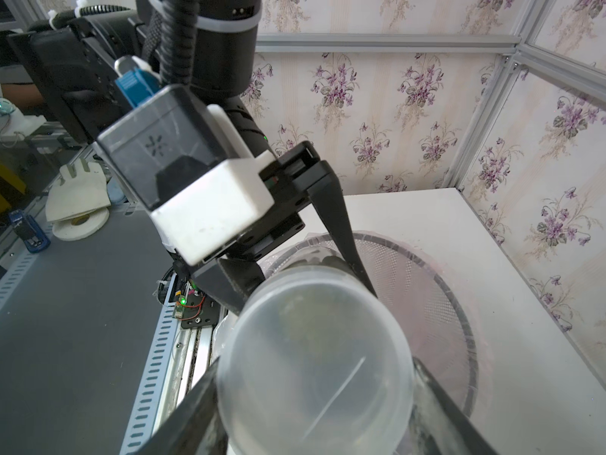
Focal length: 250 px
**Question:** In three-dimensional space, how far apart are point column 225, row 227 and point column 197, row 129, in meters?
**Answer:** 0.030 m

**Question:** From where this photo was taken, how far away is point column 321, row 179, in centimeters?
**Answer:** 15.2 cm

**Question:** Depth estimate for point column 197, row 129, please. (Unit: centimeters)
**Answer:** 8.0 cm

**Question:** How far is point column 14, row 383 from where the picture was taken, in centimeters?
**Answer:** 47.3 cm

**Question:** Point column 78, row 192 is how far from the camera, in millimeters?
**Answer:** 727 mm

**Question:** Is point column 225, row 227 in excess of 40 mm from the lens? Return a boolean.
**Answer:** True

